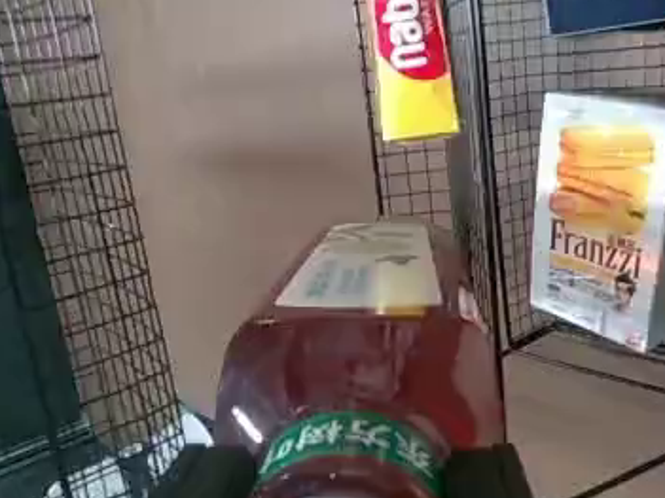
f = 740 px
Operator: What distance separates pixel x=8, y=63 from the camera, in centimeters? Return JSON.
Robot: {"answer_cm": 149.1}
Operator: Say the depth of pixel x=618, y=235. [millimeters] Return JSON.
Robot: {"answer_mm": 454}
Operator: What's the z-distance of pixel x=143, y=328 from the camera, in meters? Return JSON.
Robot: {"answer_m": 1.329}
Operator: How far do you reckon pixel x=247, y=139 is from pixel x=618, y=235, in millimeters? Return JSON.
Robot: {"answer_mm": 532}
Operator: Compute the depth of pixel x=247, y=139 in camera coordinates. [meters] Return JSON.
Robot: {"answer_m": 0.888}
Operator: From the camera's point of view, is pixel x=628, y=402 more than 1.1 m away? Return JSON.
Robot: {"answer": false}
